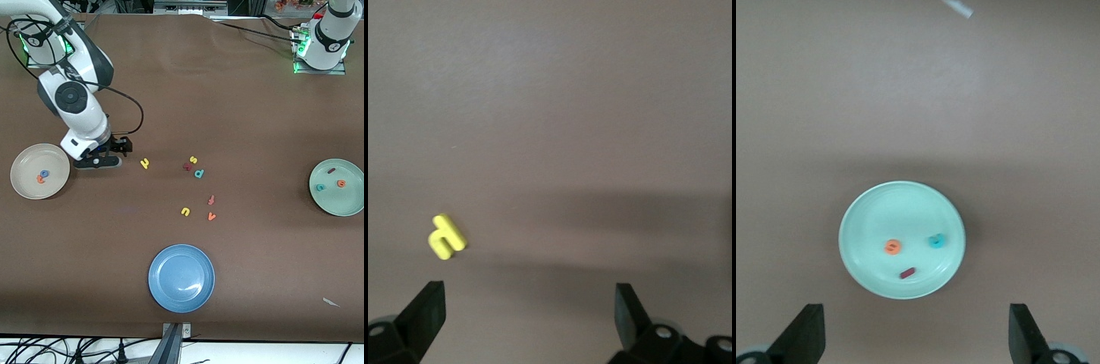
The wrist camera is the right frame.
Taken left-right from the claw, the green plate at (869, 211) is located 10.2 centimeters left.
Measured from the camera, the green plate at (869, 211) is 55.0 centimeters away.
